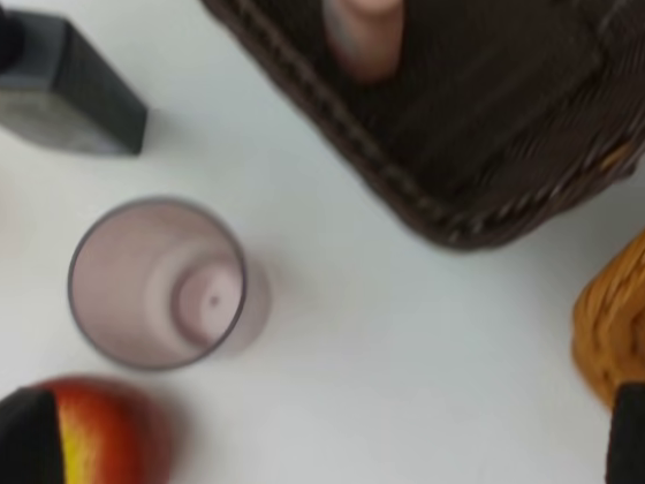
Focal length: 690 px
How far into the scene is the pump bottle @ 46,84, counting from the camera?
Approximately 27.2 centimetres

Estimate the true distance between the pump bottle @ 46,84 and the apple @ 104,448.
Approximately 14.9 centimetres

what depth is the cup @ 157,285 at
Approximately 34.4 centimetres

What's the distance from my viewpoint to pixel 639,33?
Approximately 33.9 centimetres

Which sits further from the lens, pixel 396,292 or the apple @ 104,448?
Pixel 396,292

